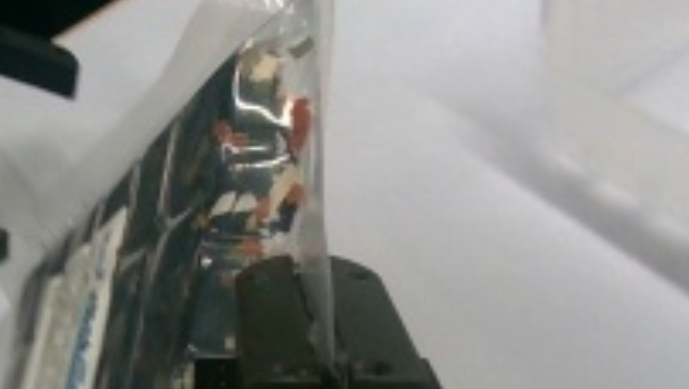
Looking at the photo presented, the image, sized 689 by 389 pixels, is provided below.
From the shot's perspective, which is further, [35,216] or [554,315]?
[35,216]

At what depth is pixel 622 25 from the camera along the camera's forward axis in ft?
1.12

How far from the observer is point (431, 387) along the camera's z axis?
0.261 ft

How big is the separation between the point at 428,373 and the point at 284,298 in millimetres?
23

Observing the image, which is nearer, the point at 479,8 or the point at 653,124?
the point at 653,124

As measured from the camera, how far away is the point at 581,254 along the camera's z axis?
0.984 feet

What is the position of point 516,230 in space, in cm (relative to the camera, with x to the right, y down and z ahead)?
(6.8, 1.5, 31.2)

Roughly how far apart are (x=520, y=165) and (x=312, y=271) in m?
0.25

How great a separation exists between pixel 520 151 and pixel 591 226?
50 mm

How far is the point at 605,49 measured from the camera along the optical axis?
340 millimetres

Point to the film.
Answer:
[144,247]

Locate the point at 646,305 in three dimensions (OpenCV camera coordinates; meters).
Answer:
(0.107, 0.041, 0.280)

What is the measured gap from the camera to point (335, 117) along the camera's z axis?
37.6 centimetres

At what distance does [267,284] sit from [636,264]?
224mm

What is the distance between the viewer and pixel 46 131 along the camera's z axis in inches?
16.05

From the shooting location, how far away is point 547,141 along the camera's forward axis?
343 millimetres

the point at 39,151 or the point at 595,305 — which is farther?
the point at 39,151

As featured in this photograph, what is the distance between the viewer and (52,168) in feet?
1.27
